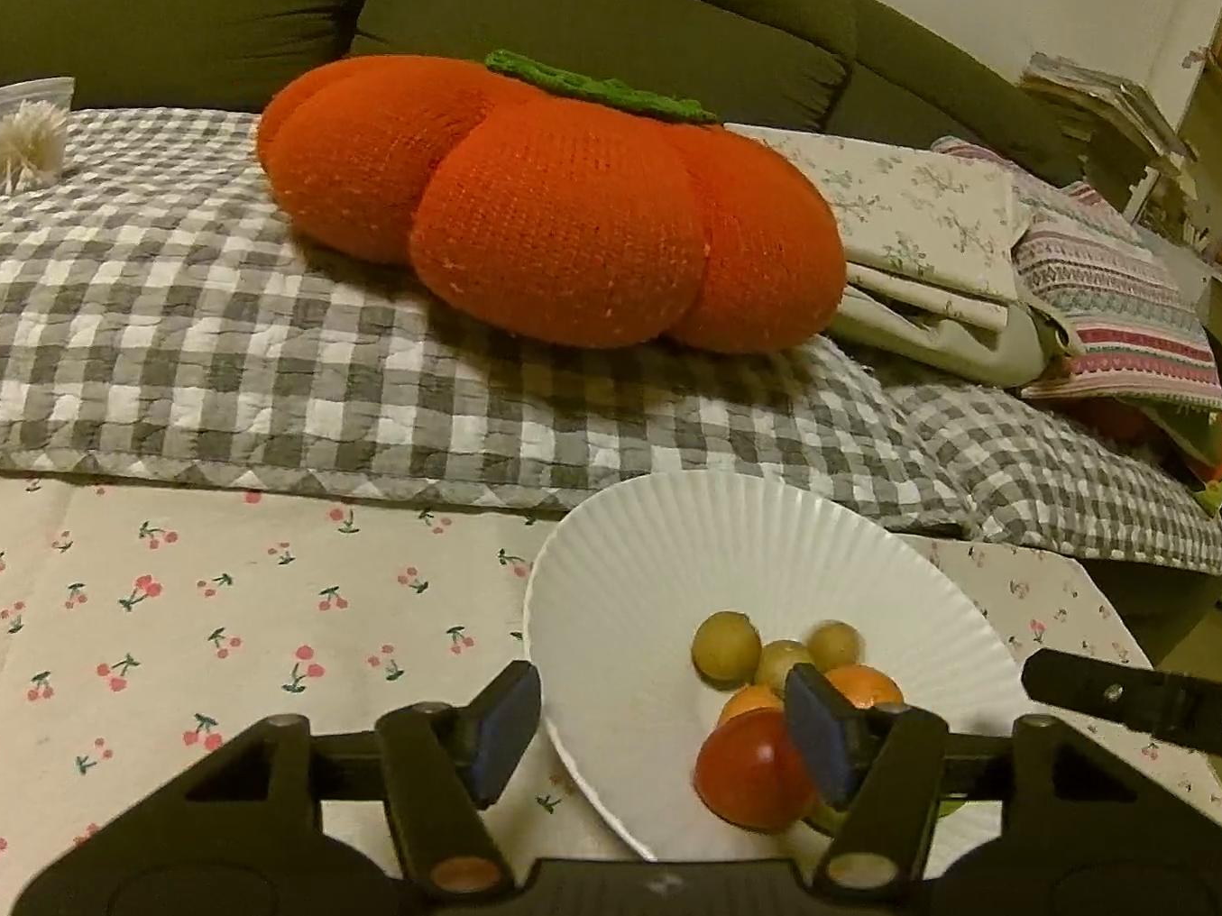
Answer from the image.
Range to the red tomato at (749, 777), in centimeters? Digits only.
18.3
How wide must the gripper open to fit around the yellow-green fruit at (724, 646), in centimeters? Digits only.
2.6
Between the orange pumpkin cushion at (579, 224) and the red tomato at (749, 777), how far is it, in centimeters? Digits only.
21.2
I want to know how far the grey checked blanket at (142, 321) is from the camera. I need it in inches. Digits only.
8.5
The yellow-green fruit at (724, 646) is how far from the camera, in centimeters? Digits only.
24.3
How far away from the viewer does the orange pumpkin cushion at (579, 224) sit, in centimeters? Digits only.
25.0
